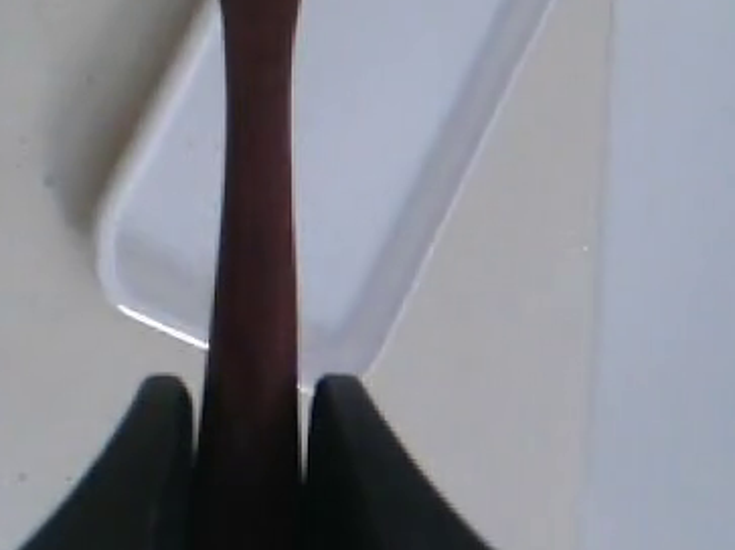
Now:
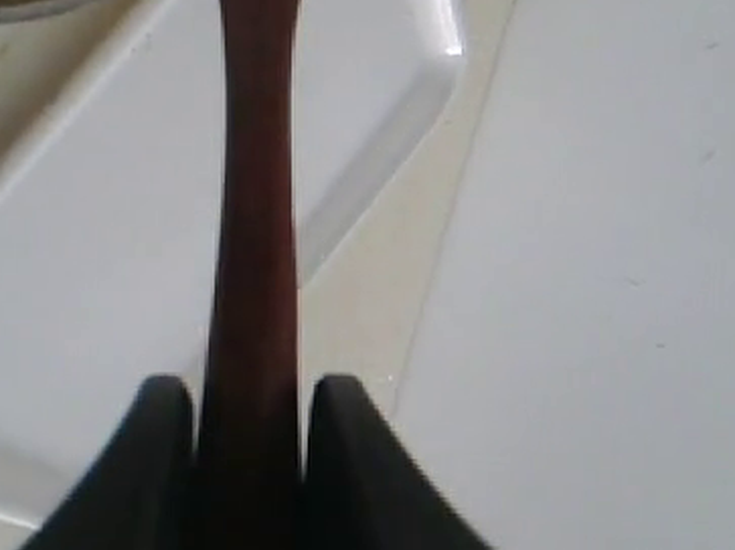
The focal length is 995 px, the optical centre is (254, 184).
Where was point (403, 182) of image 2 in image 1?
[555, 30]
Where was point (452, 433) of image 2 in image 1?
[664, 288]
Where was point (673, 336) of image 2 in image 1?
out of view
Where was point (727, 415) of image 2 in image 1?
out of view
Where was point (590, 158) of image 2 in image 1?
out of view
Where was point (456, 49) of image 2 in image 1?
out of view
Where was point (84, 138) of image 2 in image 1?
out of view
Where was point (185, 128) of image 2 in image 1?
out of view
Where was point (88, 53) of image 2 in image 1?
out of view
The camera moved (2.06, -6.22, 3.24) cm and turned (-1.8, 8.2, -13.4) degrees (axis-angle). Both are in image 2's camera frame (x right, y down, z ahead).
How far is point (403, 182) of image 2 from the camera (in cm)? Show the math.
In image 1: (555, 30)
Lens distortion: small
Without the rotation = (555, 30) rotated by (1.8, -8.2, 13.4) degrees = (437, 60)
Disparity in y = 60 - 182 = -122 px
Pixels from centre = 60 - 184 = -124 px
Depth = (focal length × move down - pixels from centre × move ahead) / disparity = (995 × (-6.22) - (-124) × 3.24) / (-122) = (-6188.9 - (-401.76)) / (-122) = -5787.14 / (-122) = 47.4 cm
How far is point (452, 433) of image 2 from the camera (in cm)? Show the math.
In image 1: (664, 288)
Lens distortion: small
Without the rotation = (664, 288) rotated by (1.8, -8.2, 13.4) degrees = (476, 324)
Disparity in y = 324 - 433 = -109 px
Pixels from centre = 324 - 184 = 140 px
Depth = (focal length × move down - pixels from centre × move ahead) / disparity = (995 × (-6.22) - 140 × 3.24) / (-109) = (-6188.9 - 453.6) / (-109) = -6642.5 / (-109) = 60.9 cm
